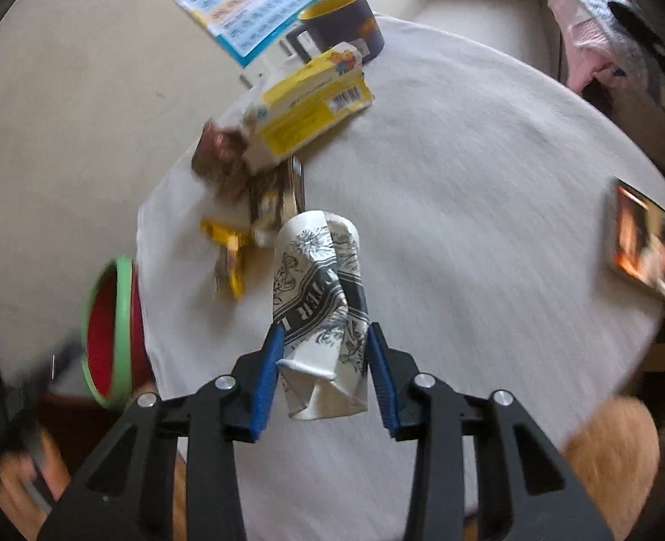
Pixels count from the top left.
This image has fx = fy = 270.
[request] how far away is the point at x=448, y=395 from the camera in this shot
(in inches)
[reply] 2.8 inches
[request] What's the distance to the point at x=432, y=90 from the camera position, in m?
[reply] 0.195 meters
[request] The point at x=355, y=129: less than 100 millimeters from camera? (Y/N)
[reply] N
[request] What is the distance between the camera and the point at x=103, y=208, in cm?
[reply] 41.7 centimeters
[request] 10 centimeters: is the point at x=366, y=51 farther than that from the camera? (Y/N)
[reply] Y
